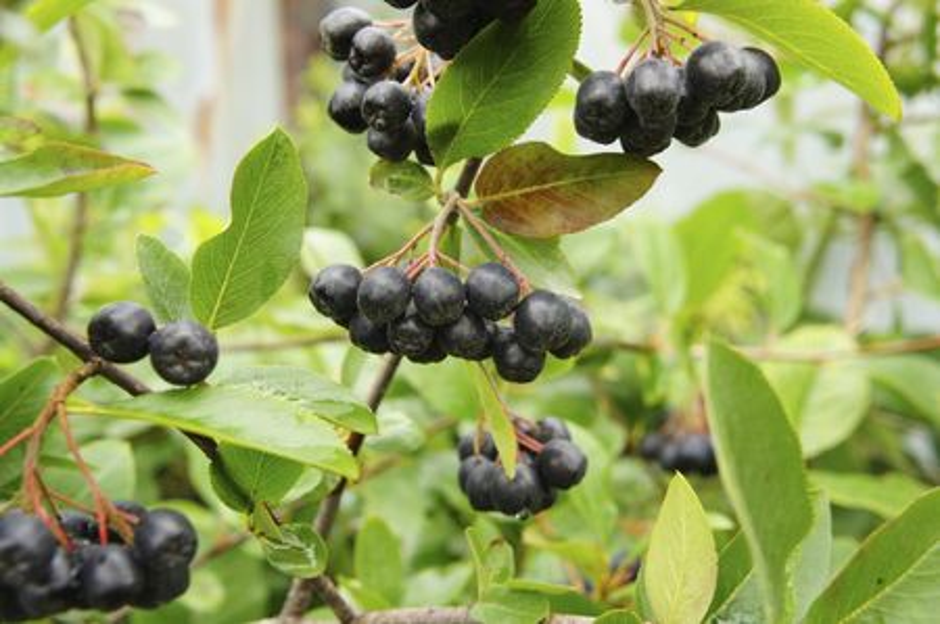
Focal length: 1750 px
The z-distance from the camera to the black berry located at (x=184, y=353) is 25.9 cm.
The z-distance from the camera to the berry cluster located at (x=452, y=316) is 26.8 cm.
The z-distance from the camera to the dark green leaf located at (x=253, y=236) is 27.7 cm.
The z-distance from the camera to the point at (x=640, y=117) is 26.2 cm.
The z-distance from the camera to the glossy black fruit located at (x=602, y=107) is 26.4 cm.
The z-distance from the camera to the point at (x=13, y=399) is 29.1 cm.
